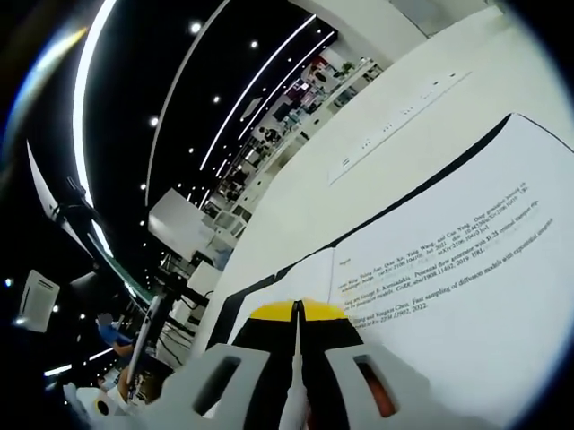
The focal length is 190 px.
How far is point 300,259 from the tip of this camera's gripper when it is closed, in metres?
0.098

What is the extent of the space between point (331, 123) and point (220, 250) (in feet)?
12.714

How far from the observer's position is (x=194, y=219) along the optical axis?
4.151 metres

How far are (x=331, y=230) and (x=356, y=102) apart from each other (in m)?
0.585

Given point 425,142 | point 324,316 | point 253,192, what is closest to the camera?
point 324,316

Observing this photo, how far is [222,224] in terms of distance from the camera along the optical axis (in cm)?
320.3

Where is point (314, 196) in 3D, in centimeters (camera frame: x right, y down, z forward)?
(3.4, -3.9, 31.7)

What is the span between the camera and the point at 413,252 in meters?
0.094

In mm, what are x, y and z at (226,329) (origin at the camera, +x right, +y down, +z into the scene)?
(-110, 180, 260)

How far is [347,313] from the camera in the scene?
10.7 cm

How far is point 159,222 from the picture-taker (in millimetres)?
3718

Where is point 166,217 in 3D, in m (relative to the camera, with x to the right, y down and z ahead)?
(-3.065, -0.057, 3.826)

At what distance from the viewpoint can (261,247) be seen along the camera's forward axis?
1.255 ft

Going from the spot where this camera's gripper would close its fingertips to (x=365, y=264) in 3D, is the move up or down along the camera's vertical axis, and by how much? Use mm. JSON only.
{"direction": "up", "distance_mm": 31}

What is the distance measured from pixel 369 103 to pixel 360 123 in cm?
13.0

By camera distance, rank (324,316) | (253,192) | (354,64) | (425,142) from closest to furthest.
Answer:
(324,316) → (425,142) → (253,192) → (354,64)

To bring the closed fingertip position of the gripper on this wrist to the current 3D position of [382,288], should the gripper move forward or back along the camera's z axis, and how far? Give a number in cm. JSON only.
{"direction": "back", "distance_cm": 2.8}

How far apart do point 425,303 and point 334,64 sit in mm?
7357

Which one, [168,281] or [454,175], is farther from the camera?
[168,281]

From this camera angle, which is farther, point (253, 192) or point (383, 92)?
point (253, 192)

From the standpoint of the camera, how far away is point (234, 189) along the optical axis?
16.616ft

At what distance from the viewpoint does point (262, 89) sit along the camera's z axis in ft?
16.401

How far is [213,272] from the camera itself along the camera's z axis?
1.911 metres

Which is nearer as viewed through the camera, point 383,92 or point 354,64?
point 383,92

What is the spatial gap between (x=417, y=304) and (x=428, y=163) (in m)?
0.122

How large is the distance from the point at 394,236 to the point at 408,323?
0.061 metres

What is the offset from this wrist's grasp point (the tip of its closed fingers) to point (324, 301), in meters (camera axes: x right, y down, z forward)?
(0.019, 0.000, 0.007)
